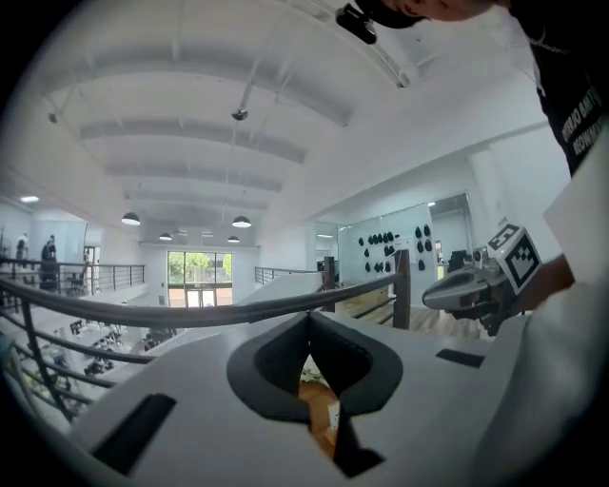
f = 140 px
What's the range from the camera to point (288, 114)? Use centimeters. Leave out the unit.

209

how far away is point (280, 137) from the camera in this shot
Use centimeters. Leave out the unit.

269

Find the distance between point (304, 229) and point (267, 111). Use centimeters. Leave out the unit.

268

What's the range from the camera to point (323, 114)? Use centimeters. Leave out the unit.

190

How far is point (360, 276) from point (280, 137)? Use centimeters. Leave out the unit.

423

